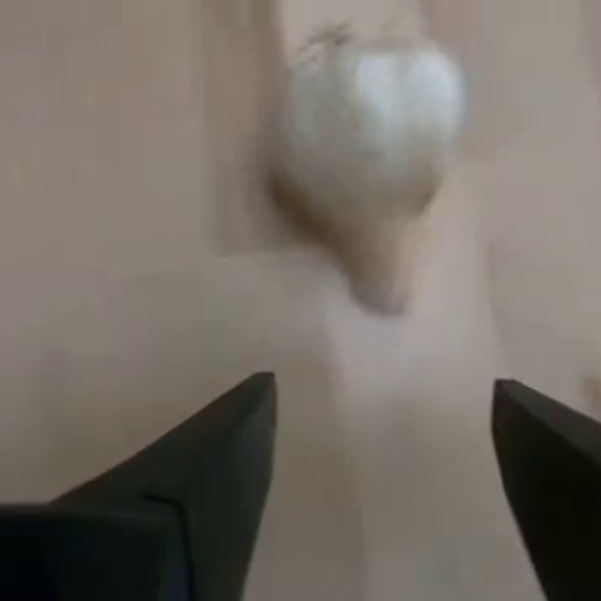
1. How far is the white garlic bulb seen at <371, 111> from the end of the gripper fingers? In cm, please.
5.9
